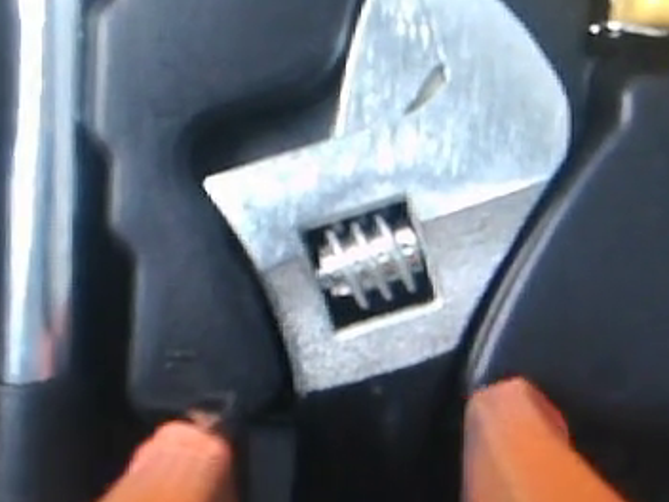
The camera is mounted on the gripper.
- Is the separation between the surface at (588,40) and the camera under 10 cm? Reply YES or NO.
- NO
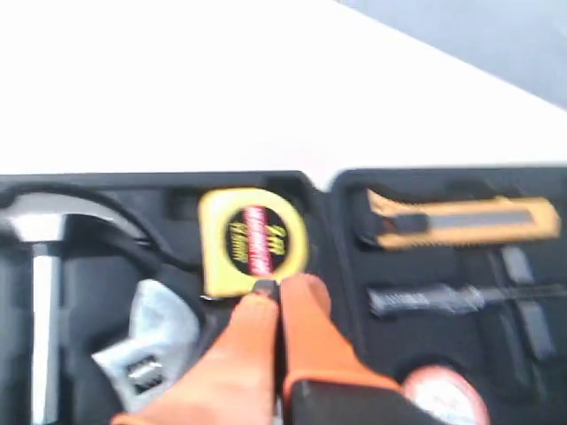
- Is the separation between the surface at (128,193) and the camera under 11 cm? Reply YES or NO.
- NO
